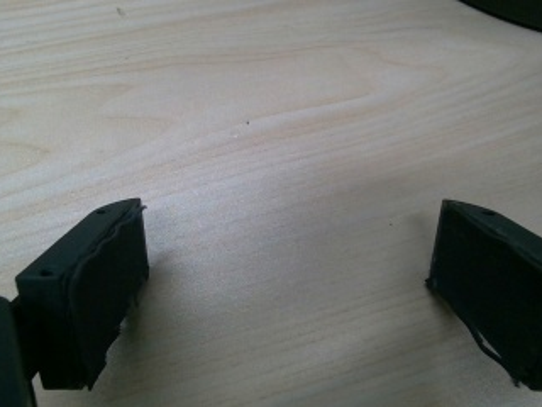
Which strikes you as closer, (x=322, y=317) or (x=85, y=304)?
(x=85, y=304)

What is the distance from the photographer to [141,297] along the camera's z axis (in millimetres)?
106

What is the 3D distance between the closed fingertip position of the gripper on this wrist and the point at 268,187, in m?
0.02

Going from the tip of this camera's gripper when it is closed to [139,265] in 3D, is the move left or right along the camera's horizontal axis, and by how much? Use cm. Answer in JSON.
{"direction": "left", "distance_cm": 3.8}

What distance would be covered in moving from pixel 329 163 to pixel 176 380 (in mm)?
82

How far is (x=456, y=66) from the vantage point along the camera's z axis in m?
0.15

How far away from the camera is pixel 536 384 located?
68mm

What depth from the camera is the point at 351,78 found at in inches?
5.78

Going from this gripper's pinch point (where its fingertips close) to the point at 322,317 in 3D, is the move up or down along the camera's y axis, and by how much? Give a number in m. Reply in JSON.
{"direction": "down", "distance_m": 0.025}

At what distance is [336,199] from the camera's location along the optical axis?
122mm

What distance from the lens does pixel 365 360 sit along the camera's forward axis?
0.330ft

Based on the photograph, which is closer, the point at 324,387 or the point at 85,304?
the point at 85,304

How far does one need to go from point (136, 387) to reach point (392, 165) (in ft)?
0.34

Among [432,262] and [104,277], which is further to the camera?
[432,262]

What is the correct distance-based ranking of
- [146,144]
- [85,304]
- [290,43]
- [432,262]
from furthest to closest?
[290,43]
[146,144]
[432,262]
[85,304]

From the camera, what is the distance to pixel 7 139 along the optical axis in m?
0.13

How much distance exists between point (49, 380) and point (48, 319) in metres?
0.01

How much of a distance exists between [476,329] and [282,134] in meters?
0.08

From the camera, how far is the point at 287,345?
10.2cm

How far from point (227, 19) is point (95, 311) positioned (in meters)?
0.14

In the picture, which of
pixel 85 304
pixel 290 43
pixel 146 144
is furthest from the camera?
pixel 290 43

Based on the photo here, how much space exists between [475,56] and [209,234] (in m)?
0.13

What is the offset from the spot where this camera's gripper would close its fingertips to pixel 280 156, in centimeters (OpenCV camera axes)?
(-0.3, -2.4, 1.5)

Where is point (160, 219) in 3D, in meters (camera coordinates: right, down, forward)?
(-0.035, 0.005, 0.116)

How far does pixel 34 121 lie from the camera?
0.13m

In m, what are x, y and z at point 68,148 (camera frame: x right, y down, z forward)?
(-0.072, -0.020, 0.128)

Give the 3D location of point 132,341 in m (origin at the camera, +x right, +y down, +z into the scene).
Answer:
(-0.038, 0.038, 0.100)
